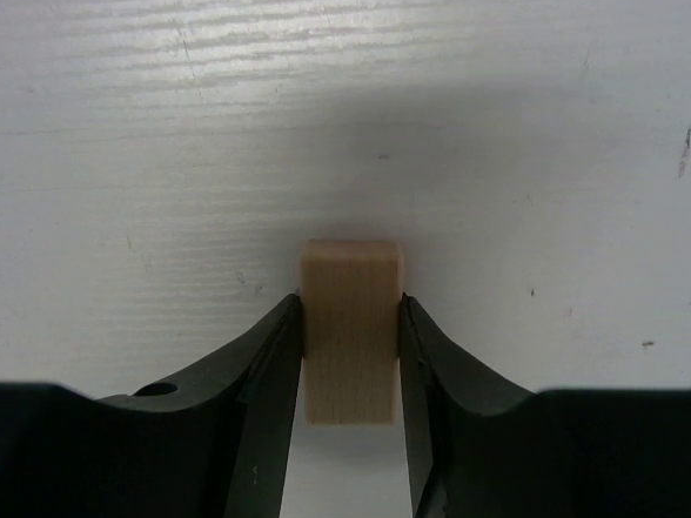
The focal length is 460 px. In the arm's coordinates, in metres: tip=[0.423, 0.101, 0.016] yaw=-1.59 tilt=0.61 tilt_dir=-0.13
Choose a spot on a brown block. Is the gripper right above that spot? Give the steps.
Brown block: pixel (351, 278)
Where the gripper would land: (352, 307)
Gap right in the picture ≈ 0.000 m
Gap up in the picture ≈ 0.015 m
Picture right, in the arm's axes = (cos(yaw), sin(yaw)) = (cos(-1.59), sin(-1.59)) = (-0.019, -1.000)
Picture up, in the arm's axes = (-sin(yaw), cos(yaw)) = (1.000, -0.019)
Move = gap right · picture right + gap up · picture up = 0.000 · (-0.019, -1.000) + 0.015 · (1.000, -0.019) = (0.015, 0.000) m
Goal = tip + move = (0.423, 0.101) + (0.015, 0.000) = (0.438, 0.101) m
Length of the move = √(0.015² + 0.000²) = 0.015 m
Lined up (within 0.02 m)? 0.015 < 0.02, so yes
